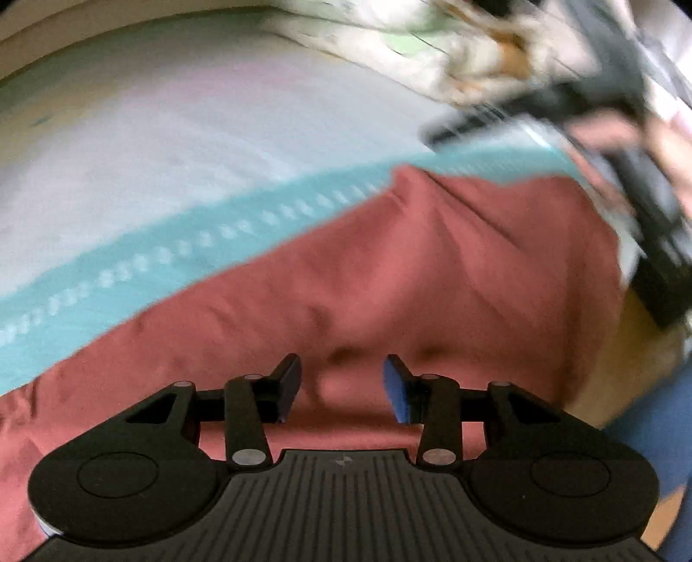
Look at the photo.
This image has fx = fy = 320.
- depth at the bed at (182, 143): 31.4 cm.
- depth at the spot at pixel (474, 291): 24.0 cm.
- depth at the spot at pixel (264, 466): 6.1 cm.
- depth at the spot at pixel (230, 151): 31.5 cm.
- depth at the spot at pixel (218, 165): 29.8 cm.
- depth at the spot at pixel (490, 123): 22.0 cm.
